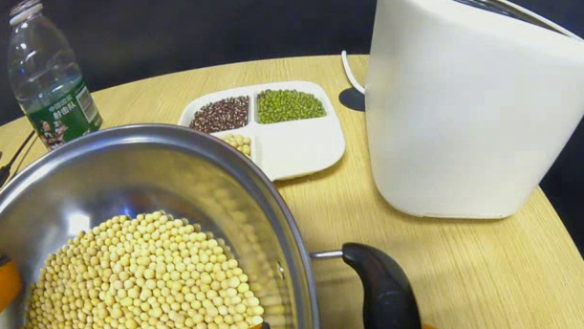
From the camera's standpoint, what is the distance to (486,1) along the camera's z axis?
0.673ft

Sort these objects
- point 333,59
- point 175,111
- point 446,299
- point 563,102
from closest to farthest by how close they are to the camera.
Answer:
point 563,102 < point 446,299 < point 175,111 < point 333,59

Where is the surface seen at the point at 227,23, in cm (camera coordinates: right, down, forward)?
(-11.5, -27.2, 46.2)

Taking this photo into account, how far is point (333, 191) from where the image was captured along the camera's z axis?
0.231m

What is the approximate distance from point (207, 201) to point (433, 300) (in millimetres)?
156

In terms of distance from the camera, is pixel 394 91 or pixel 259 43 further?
pixel 259 43

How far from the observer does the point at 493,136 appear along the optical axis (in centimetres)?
13.8

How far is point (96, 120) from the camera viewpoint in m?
0.236

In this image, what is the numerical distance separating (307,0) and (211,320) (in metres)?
0.505

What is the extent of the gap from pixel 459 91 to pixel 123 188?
23.0 centimetres

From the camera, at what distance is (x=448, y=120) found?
14.0cm

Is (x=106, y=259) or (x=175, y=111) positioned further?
(x=175, y=111)

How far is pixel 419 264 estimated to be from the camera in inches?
6.83

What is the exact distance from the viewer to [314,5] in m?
0.447

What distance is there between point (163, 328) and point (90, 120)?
7.91 inches

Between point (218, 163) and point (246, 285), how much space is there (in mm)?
81

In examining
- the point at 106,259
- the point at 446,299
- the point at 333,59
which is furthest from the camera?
the point at 333,59

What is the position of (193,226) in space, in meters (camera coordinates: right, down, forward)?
(-0.069, 0.046, 0.200)

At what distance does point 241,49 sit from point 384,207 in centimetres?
42.1

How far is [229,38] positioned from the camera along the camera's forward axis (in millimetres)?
483

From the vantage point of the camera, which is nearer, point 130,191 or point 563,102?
point 563,102

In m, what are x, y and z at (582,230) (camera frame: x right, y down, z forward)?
(0.583, 0.131, 0.395)

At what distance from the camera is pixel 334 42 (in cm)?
49.7
